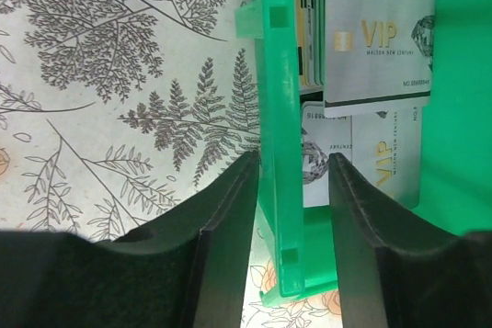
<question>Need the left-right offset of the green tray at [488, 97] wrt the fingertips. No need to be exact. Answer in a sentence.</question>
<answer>Measured sideways from the fingers, the position of the green tray at [488, 97] is 9 centimeters to the right.</answer>
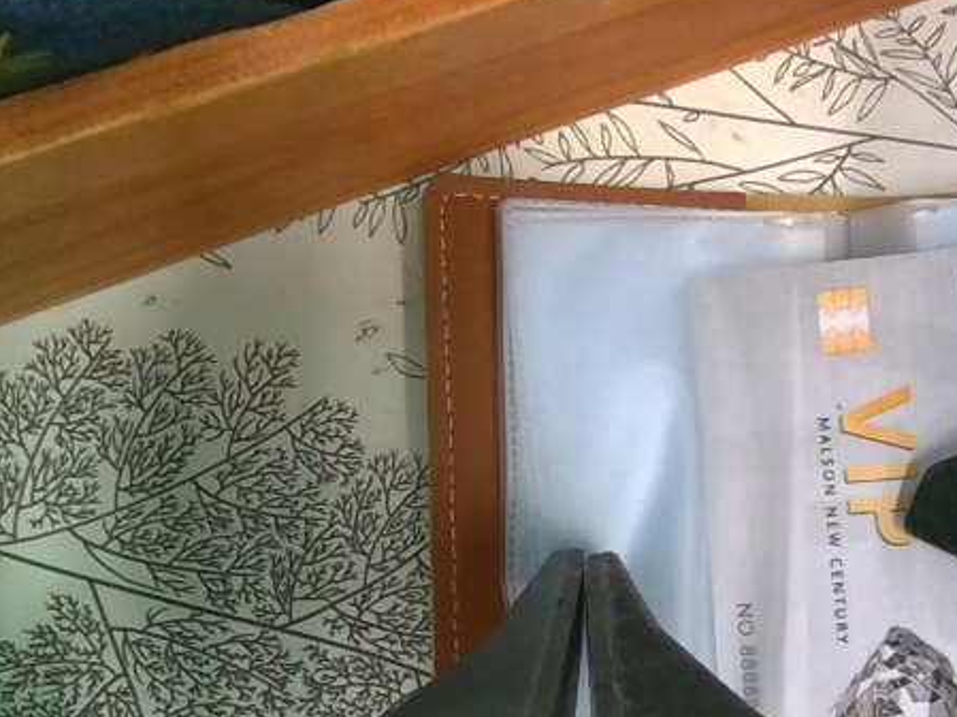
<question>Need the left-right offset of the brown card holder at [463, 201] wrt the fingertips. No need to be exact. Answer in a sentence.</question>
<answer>Measured sideways from the fingers, the position of the brown card holder at [463, 201] is 2 centimeters to the left.</answer>
